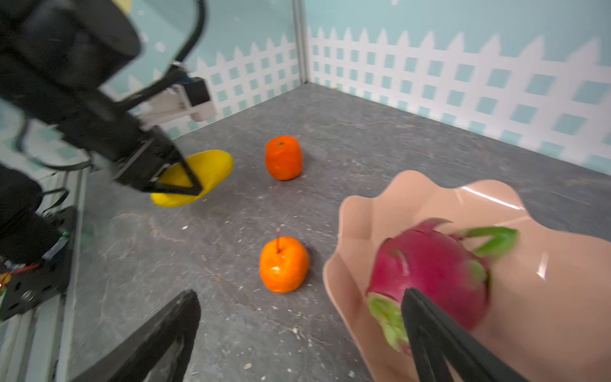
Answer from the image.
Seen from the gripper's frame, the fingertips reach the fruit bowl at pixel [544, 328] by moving twenty-two centimetres right, eleven centimetres down and five centimetres forward.
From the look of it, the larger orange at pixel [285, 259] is twenty-five centimetres from the camera.
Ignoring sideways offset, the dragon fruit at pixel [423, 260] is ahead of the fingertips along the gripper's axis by seven centimetres.
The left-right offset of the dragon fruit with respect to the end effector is ten centimetres right.
